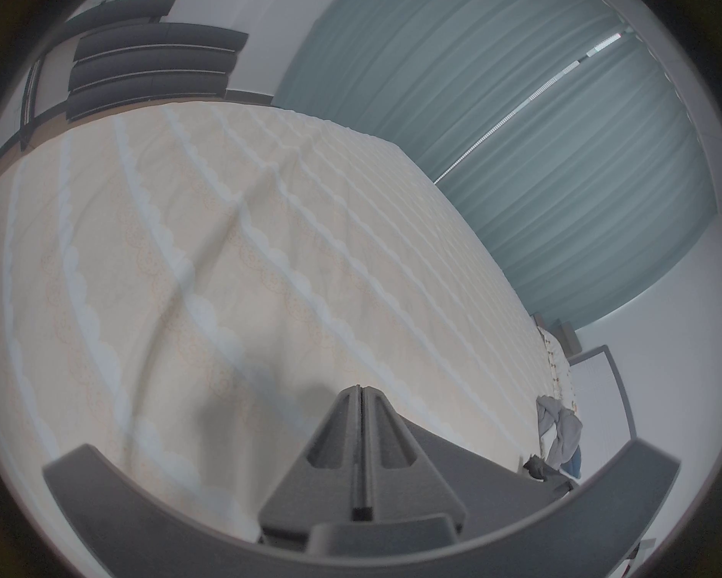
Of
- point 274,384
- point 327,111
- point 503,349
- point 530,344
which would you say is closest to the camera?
point 274,384

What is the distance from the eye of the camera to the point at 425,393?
19.7cm

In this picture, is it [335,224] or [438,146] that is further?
[438,146]

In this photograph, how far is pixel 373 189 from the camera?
14.85 inches

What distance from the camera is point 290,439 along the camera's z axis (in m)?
0.11

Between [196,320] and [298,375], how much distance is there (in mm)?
80

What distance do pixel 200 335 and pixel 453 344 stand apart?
0.30 m

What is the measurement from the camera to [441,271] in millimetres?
375

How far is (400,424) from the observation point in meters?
0.06

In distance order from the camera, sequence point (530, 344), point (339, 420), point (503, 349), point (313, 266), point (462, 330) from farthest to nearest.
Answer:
1. point (530, 344)
2. point (503, 349)
3. point (462, 330)
4. point (313, 266)
5. point (339, 420)

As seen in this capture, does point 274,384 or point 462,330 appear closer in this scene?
point 274,384

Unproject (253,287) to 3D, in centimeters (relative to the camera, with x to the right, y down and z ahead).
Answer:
(-8.3, -0.1, 14.1)

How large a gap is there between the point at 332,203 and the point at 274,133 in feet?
0.59

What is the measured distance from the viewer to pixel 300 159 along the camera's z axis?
0.27 metres

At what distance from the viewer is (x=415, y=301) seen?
0.27 metres

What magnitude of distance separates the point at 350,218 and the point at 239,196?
0.15m

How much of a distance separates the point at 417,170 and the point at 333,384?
3.215 feet

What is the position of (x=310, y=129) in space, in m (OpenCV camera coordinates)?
(-0.111, -0.350, 0.356)

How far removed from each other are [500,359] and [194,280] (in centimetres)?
53.4

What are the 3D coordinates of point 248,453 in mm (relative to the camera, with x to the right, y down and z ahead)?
(-67, 99, 86)

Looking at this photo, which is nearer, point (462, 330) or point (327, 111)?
point (462, 330)

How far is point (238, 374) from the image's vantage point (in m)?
0.11

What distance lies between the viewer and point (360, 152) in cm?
46.6
